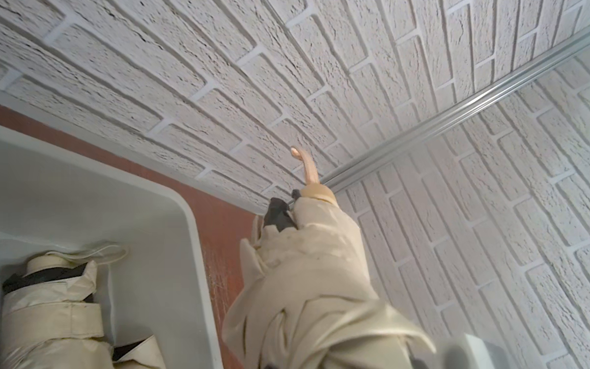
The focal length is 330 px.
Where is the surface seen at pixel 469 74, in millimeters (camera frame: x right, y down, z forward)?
(381, -223, 668)

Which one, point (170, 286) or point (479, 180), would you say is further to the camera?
point (479, 180)

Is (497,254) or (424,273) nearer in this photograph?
(497,254)

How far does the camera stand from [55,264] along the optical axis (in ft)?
1.133

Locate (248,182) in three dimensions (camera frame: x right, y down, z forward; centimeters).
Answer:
(-10.0, -0.4, 78.4)

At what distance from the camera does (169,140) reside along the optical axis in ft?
1.999

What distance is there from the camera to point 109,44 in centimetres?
45.4

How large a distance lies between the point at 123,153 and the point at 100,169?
0.959ft

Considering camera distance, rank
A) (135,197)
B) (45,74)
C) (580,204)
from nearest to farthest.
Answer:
(135,197) < (45,74) < (580,204)

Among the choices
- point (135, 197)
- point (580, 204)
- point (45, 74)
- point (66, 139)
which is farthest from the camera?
point (580, 204)

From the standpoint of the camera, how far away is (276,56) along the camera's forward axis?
20.87 inches

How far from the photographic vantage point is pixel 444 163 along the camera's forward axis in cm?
73.4

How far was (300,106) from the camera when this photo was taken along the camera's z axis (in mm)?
632

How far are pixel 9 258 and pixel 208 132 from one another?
34.0 cm

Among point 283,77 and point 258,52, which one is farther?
point 283,77

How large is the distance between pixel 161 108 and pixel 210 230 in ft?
0.687

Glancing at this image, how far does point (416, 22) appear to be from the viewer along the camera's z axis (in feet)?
1.751

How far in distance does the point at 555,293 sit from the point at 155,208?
0.679 m

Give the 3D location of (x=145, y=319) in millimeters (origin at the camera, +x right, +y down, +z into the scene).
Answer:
(-140, 122, 345)

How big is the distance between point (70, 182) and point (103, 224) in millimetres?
68

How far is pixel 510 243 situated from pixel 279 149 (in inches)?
20.29

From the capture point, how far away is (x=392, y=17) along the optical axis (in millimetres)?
516

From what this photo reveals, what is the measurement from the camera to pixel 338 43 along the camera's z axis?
1.766 ft
